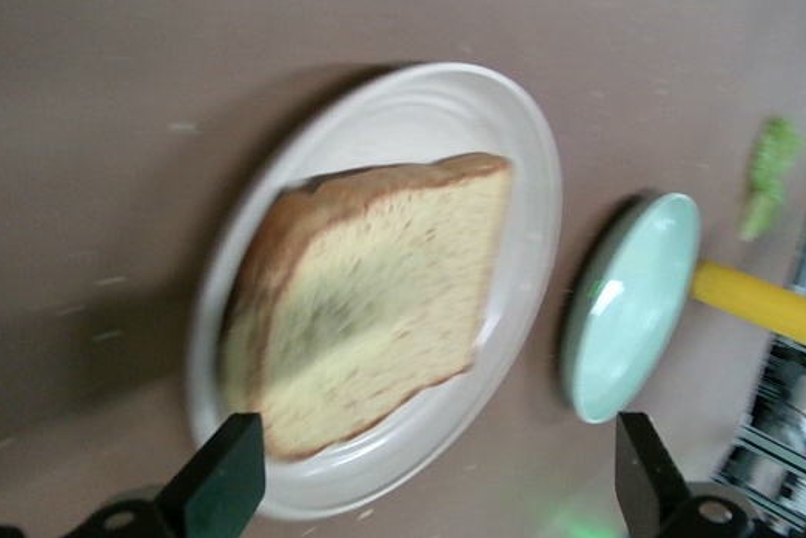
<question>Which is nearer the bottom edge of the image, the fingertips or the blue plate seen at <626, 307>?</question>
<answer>The fingertips are nearer the bottom of the image than the blue plate seen at <626, 307>.</answer>
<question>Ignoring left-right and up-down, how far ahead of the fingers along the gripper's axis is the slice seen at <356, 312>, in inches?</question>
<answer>2.7 inches ahead.</answer>
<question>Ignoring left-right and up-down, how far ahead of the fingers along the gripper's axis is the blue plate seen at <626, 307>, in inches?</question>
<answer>14.4 inches ahead.</answer>
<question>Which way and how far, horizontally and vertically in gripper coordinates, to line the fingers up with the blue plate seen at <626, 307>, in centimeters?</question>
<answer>It's 14.1 centimeters to the right and 6.7 centimeters down.</answer>
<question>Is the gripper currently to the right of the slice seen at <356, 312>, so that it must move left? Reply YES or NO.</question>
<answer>YES</answer>
